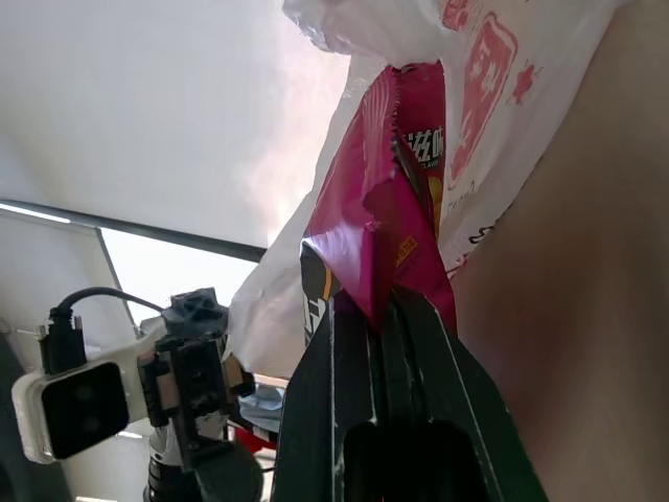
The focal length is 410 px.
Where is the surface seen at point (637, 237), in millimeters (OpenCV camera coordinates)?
(78, -3, 104)

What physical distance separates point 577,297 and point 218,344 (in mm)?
189

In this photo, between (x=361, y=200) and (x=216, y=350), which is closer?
(x=361, y=200)

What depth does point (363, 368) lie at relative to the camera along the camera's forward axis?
0.216 feet

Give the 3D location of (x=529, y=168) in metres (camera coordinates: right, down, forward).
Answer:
(0.078, -0.032, 0.163)

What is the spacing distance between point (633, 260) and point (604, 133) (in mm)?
45

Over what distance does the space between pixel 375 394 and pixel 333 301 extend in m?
0.020

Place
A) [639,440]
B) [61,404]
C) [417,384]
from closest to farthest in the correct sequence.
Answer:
[417,384] → [639,440] → [61,404]

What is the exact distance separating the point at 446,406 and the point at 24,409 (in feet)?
0.745

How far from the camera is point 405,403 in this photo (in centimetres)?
6.2

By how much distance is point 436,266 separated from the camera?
103mm

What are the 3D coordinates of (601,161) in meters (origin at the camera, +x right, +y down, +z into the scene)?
(0.082, -0.027, 0.124)

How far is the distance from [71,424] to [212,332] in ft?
0.274

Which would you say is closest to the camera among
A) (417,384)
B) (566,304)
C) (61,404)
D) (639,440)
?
(417,384)

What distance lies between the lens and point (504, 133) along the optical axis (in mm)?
164

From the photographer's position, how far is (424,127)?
117 mm

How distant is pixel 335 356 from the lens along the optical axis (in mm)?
68

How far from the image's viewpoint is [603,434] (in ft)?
0.322

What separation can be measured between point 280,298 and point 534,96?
0.126 meters

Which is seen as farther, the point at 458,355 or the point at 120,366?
the point at 120,366

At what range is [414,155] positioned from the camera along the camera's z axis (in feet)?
0.361

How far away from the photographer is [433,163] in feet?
0.392

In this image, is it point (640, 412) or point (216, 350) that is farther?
point (216, 350)
